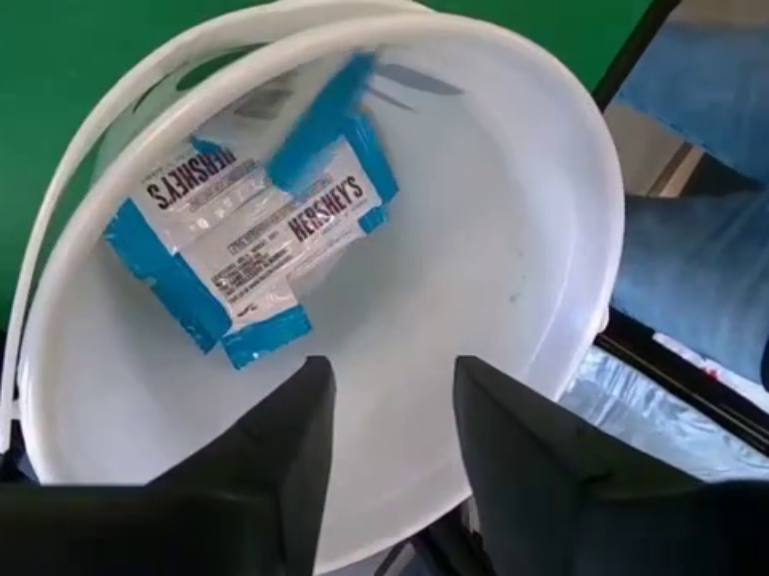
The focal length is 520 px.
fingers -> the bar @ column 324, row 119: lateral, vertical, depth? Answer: Left 2.0 cm / up 5.1 cm / forward 8.0 cm.
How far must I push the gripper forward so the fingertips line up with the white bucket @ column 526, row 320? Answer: 5.7 cm.
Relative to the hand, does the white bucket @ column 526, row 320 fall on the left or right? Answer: Right.
